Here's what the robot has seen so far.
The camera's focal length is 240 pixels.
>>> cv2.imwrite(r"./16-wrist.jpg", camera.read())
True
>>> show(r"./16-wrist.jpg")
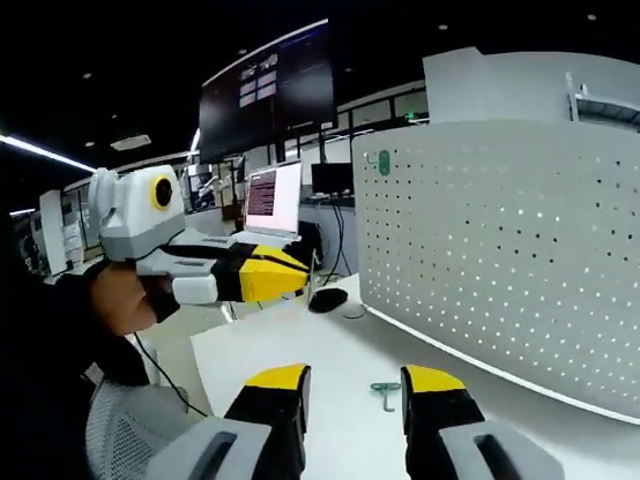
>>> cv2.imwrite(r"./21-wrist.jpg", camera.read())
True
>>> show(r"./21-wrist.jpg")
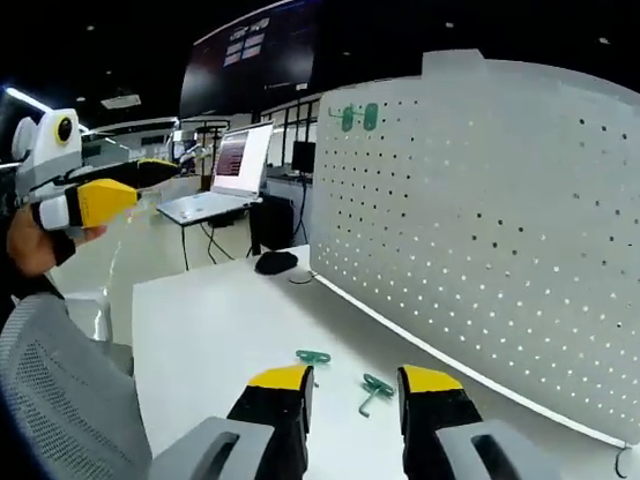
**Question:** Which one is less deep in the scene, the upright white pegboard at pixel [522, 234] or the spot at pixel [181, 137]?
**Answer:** the upright white pegboard at pixel [522, 234]

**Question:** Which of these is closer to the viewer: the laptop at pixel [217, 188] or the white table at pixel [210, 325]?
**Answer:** the white table

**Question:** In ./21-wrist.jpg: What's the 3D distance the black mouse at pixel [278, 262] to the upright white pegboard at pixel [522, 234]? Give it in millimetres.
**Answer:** 478 millimetres

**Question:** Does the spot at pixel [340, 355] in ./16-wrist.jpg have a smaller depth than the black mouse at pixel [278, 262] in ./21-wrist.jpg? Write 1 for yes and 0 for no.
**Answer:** 1

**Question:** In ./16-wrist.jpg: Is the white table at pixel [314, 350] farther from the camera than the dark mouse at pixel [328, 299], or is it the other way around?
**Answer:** the dark mouse

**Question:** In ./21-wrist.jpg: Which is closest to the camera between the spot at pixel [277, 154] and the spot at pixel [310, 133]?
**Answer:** the spot at pixel [310, 133]

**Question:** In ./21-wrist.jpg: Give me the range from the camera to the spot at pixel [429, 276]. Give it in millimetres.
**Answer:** 289 millimetres

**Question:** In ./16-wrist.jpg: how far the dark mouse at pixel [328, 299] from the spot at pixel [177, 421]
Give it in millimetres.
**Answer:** 438 millimetres

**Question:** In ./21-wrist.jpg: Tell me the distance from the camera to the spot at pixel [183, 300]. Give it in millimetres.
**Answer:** 398 millimetres

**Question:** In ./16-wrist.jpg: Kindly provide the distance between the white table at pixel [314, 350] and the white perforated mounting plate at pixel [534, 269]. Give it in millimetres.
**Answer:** 381 millimetres

